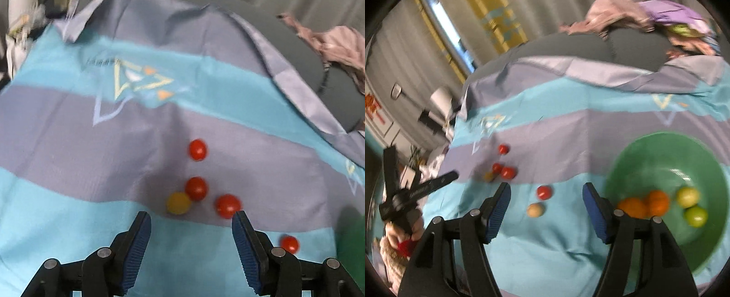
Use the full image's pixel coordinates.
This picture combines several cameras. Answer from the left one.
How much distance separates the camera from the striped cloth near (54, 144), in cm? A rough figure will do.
22cm
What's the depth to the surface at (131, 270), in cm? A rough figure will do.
7cm
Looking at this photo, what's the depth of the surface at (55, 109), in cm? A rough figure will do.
25cm
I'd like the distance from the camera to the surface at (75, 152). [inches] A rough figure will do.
9in
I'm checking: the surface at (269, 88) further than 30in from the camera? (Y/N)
N
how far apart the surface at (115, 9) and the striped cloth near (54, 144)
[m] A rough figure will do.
0.37m
